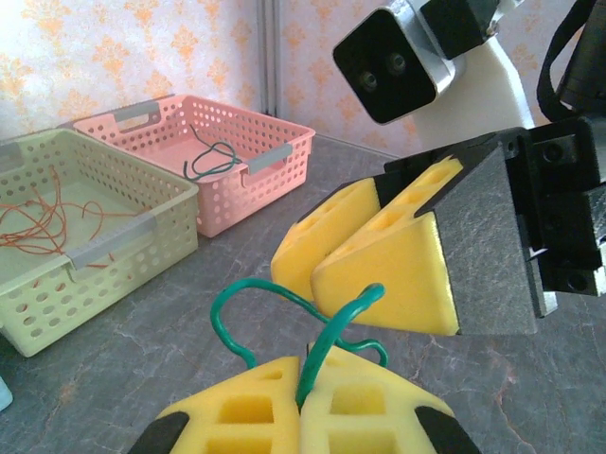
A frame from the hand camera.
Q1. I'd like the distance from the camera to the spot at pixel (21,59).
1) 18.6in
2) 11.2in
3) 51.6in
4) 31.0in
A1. 1

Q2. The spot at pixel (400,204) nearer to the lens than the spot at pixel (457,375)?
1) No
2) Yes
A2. 2

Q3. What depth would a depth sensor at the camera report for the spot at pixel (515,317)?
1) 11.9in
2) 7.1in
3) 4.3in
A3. 3

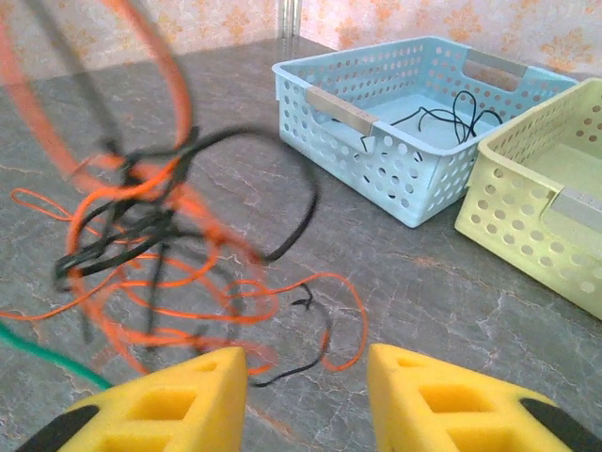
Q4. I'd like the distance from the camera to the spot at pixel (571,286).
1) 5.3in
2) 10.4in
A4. 2

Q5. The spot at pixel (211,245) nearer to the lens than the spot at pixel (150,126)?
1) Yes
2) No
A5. 1

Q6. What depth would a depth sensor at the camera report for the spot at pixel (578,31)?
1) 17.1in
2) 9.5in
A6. 1

